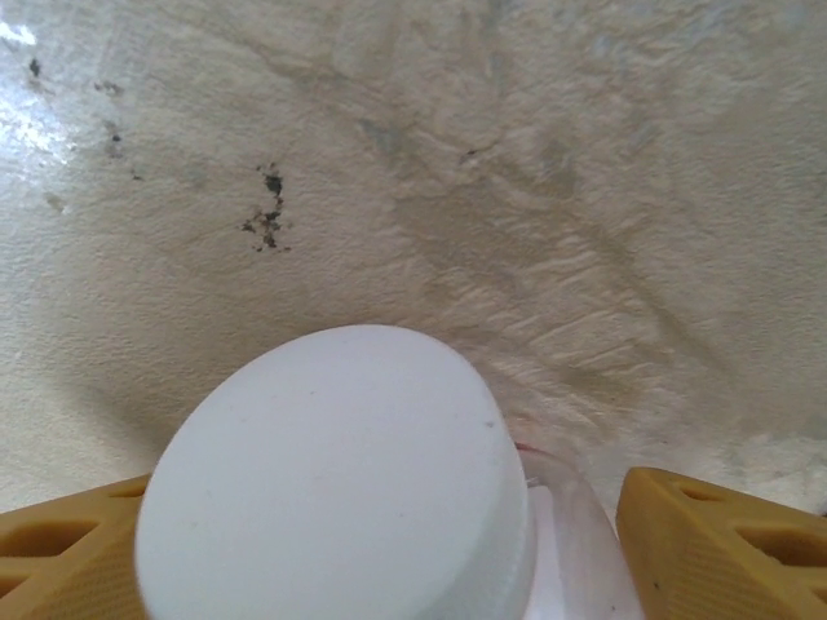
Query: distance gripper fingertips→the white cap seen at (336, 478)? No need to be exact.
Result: About 4 cm straight-line.
